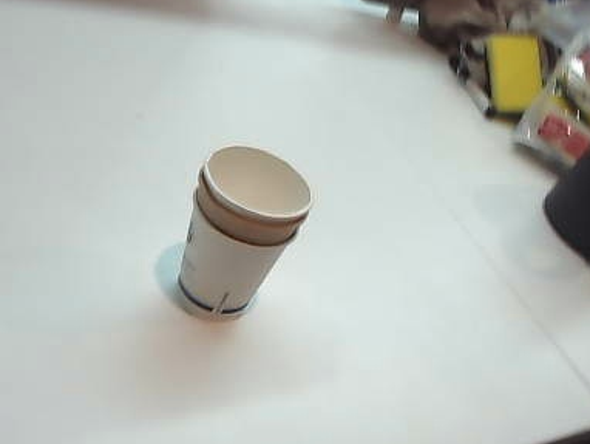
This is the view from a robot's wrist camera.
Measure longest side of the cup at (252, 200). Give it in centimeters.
roughly 11.9cm
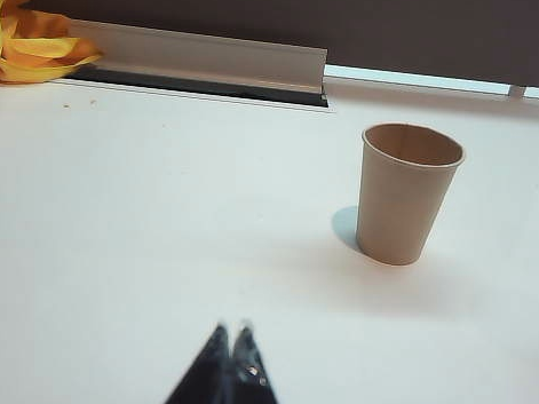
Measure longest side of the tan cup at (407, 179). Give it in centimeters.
roughly 10.7cm
